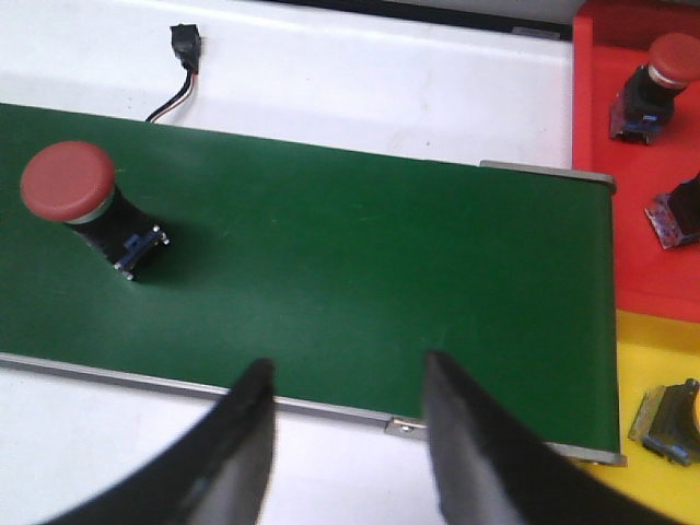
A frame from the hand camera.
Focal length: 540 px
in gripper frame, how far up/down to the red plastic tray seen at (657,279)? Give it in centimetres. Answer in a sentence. It's 7.3 centimeters down in the gripper's frame.
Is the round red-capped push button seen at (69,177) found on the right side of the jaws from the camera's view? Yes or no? No.
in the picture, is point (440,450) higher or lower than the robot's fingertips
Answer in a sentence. Point (440,450) is lower in the picture.
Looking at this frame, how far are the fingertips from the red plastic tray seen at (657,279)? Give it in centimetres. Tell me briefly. approx 31.5 centimeters
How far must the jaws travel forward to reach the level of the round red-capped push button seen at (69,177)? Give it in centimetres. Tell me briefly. Roughly 11.7 centimeters ahead of the tips.
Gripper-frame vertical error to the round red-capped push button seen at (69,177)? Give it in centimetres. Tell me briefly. 2.1 centimeters up in the wrist view.
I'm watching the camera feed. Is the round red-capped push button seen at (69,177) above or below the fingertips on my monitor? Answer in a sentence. The round red-capped push button seen at (69,177) appears above the fingertips in the image.
